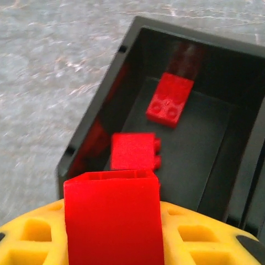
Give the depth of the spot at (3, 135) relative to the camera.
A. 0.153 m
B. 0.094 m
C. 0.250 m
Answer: C
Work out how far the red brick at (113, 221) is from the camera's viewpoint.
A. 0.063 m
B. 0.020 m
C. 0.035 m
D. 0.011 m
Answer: A
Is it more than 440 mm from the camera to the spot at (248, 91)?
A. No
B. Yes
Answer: A
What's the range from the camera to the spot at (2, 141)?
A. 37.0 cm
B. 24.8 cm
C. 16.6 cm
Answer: B
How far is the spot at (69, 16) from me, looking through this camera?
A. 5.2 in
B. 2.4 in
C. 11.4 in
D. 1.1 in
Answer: C
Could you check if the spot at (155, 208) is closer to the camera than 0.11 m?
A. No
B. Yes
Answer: B
